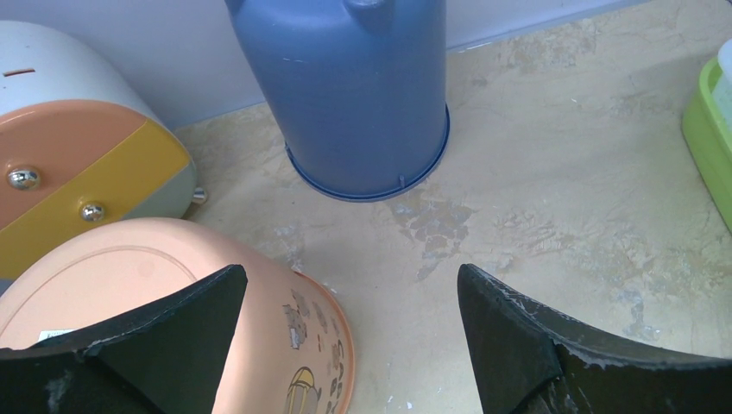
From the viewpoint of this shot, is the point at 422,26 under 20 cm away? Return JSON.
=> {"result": false}
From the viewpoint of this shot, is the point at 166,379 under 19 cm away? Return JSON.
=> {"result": true}
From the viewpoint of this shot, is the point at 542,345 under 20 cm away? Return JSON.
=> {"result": true}
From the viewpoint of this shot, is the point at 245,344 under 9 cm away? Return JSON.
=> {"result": false}
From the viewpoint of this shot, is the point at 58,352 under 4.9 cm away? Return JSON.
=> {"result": false}
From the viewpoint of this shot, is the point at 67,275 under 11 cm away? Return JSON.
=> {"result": false}
